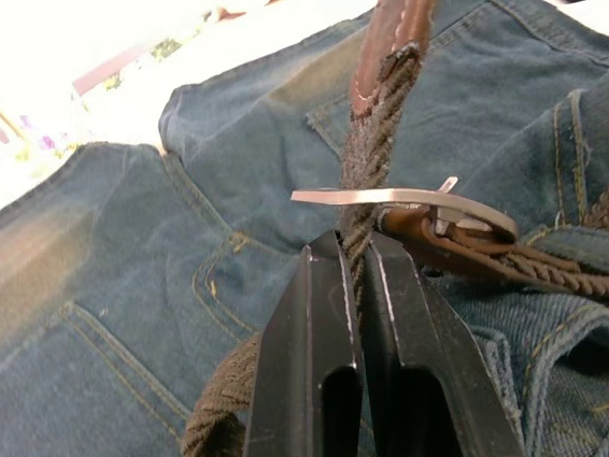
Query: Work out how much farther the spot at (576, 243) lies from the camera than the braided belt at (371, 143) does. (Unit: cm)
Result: 5.1
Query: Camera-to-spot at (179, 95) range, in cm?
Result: 43.3
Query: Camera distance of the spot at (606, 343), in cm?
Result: 11.3
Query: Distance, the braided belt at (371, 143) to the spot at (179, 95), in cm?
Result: 39.8
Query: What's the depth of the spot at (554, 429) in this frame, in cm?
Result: 10.7
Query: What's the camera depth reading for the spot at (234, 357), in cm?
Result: 9.7
